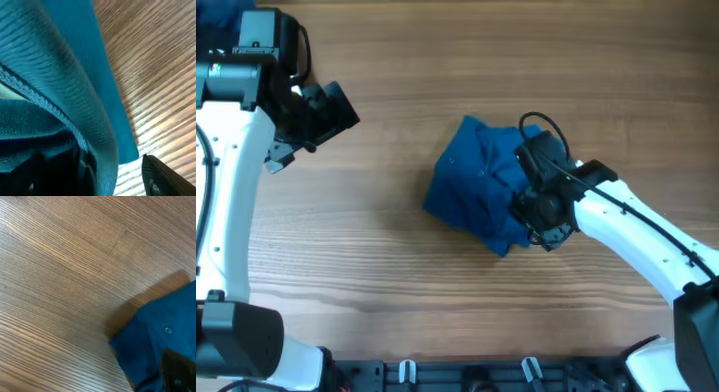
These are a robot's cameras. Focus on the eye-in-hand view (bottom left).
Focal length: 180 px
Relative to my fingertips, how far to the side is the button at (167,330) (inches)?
Best guess: 6.2 in to the right.
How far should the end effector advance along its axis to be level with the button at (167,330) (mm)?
172 mm ahead.
